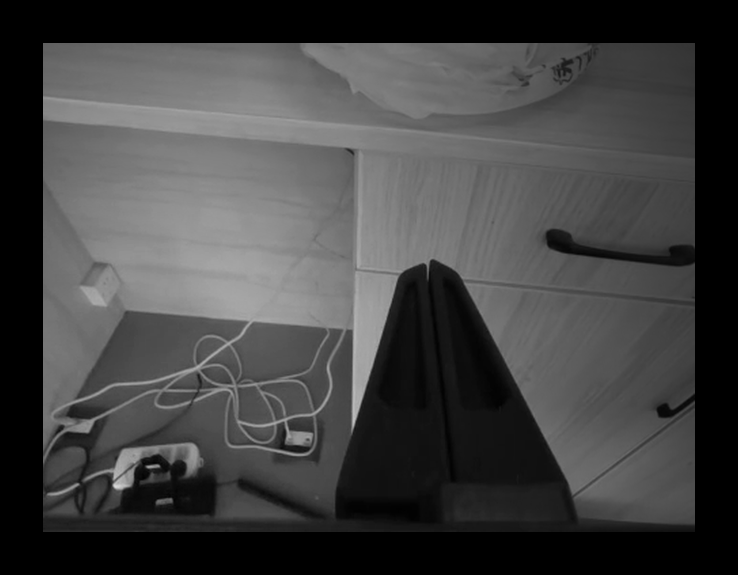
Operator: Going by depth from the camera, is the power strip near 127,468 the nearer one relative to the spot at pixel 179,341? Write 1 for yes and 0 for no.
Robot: 1
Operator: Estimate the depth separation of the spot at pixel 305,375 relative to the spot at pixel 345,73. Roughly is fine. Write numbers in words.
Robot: Eighty-nine centimetres.
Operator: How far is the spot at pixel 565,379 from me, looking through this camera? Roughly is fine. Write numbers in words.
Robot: Fifty-one centimetres.
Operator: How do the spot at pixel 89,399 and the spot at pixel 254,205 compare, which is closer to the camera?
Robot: The spot at pixel 254,205.
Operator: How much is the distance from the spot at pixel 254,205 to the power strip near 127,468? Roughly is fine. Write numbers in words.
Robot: Sixty-five centimetres.
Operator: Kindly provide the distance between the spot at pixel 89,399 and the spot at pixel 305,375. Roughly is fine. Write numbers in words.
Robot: Fifty-two centimetres.
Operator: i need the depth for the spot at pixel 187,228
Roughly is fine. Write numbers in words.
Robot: One hundred five centimetres.
